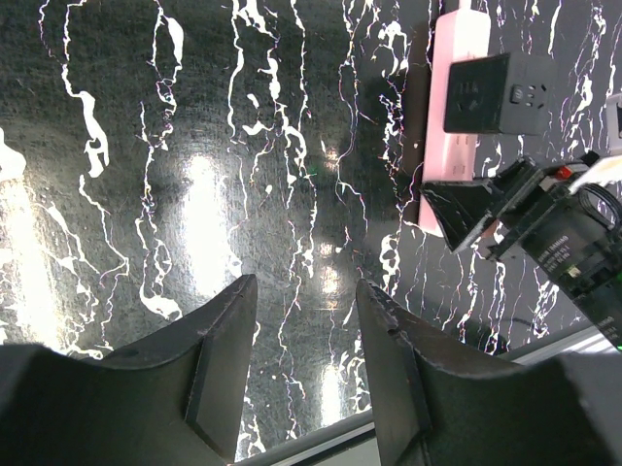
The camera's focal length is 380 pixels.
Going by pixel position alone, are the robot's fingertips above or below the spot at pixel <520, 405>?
Above.

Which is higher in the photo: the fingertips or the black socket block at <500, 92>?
The black socket block at <500, 92>.

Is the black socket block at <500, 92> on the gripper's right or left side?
Right.

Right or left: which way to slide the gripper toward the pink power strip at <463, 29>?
Right.

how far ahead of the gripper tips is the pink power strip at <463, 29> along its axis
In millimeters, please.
Approximately 264 mm.

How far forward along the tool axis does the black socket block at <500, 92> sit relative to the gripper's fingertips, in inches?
Approximately 7.3 in.

